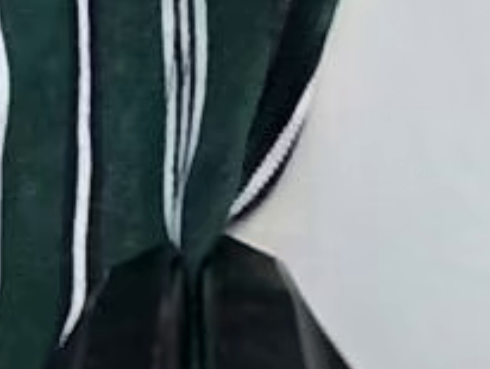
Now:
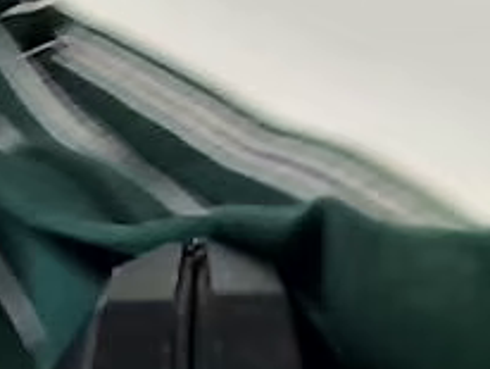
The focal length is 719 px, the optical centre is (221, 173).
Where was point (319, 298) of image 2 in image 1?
on the gripper
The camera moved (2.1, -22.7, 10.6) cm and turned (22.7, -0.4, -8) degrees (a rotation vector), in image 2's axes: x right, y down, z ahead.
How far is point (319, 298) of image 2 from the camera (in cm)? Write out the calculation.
In image 1: it moves with the camera, so can't triangulate
Depth by eye ≈ 8.2 cm
